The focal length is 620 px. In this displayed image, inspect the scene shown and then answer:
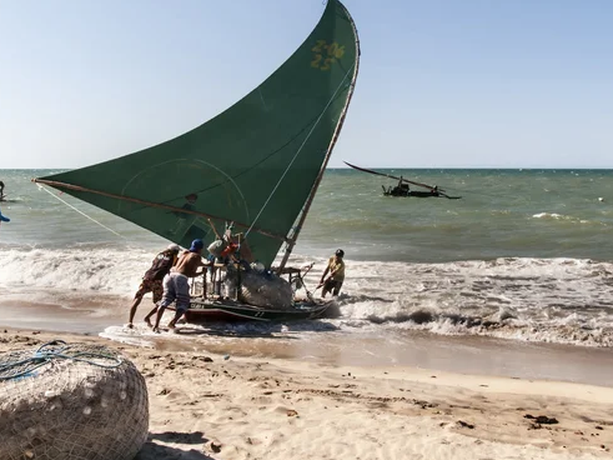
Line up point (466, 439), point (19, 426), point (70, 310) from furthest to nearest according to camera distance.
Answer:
point (70, 310), point (466, 439), point (19, 426)

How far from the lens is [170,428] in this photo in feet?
17.1

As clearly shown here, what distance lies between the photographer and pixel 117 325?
11.2m

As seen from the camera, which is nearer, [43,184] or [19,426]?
[19,426]

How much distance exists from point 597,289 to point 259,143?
31.9ft

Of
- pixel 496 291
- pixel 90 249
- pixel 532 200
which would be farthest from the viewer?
pixel 532 200

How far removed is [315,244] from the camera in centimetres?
2517

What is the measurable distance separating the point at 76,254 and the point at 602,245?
1914 centimetres

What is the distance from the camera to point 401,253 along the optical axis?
22.6 meters

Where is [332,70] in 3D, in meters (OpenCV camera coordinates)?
(0.50, -3.01, 11.78)

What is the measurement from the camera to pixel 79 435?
379 cm

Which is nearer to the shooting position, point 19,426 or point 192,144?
point 19,426

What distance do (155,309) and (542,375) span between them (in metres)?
6.33

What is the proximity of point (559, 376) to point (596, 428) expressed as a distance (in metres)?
2.73

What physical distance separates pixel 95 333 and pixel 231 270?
253 centimetres

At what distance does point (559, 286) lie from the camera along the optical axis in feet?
53.0

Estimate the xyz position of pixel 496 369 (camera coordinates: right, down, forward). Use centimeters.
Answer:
(281, 206, 921)

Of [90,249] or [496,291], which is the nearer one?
[496,291]

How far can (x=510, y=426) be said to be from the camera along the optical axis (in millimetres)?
6014

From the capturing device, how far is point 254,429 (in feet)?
17.5

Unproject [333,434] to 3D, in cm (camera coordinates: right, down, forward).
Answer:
(23, 173, 530)

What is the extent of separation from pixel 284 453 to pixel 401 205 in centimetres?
3909

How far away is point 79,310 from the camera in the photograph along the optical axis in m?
12.9
